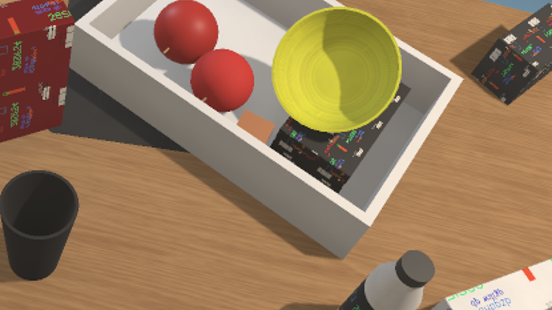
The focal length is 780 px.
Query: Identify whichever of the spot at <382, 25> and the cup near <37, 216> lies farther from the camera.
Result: spot at <382, 25>
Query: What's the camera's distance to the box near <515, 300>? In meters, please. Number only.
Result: 0.842
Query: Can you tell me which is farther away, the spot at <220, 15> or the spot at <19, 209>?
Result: spot at <220, 15>
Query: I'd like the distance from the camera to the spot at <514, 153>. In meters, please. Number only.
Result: 1.016
